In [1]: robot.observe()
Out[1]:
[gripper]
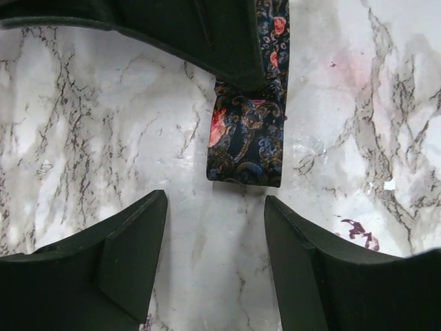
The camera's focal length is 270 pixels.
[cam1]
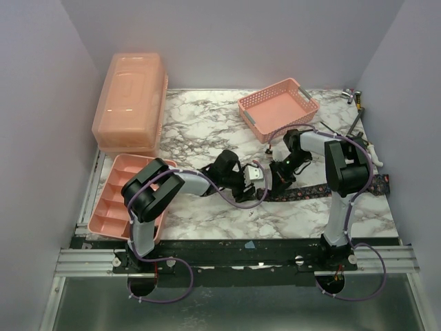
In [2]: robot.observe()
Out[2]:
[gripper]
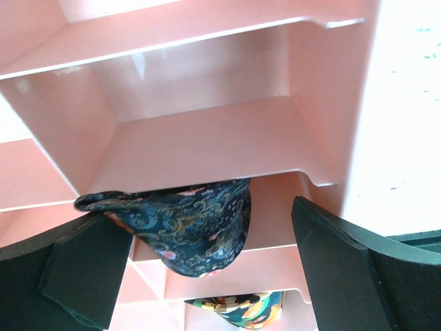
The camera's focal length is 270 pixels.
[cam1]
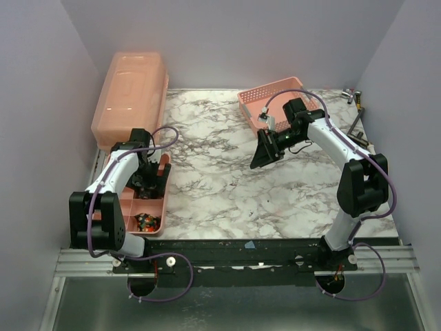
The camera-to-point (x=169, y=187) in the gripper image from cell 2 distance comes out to 0.12 metres.
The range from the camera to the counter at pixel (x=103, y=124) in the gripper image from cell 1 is 0.16 metres.
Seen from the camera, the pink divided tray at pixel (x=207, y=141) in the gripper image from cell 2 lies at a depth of 0.14 metres.
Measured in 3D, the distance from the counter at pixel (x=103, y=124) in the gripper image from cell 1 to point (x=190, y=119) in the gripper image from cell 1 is 0.05 metres.
